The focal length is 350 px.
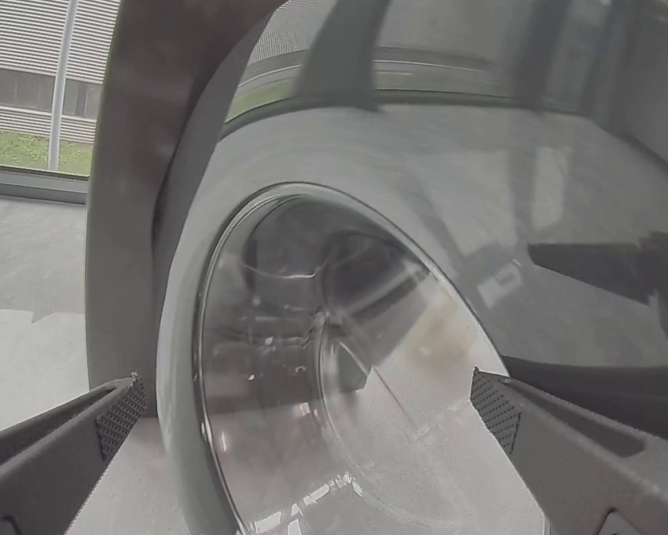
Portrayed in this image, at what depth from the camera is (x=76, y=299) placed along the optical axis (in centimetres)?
66.8

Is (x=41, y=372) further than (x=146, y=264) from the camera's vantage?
Yes

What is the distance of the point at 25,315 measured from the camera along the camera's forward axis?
0.572 m

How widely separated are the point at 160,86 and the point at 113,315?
0.906 ft

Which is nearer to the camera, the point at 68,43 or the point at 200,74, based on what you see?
the point at 200,74

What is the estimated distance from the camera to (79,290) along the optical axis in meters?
0.686

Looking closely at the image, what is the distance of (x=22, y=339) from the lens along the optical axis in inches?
21.11

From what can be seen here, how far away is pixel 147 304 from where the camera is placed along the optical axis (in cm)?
37.8

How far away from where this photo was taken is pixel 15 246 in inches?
26.23

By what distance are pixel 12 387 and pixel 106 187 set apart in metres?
0.512

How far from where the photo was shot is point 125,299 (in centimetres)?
36.1

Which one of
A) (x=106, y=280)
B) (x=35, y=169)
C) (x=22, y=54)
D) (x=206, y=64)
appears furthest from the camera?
(x=35, y=169)

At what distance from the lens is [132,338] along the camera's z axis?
1.344 feet

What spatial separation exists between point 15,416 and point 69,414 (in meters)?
0.636

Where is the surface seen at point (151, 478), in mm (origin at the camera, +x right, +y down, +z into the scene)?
(-291, 364, 500)

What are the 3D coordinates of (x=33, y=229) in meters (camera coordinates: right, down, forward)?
(-0.799, -0.070, 0.733)

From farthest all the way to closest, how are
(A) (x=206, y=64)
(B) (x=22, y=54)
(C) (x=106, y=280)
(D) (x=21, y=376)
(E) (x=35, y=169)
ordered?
(E) (x=35, y=169) → (B) (x=22, y=54) → (D) (x=21, y=376) → (C) (x=106, y=280) → (A) (x=206, y=64)

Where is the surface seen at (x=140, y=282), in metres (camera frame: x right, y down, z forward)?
(-0.212, 0.023, 0.354)

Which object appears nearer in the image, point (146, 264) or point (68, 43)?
point (146, 264)

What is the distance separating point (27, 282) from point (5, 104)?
0.537 m

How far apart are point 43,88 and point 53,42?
13.5 cm

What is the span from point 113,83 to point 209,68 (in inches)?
3.14

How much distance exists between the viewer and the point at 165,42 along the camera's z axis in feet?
0.692
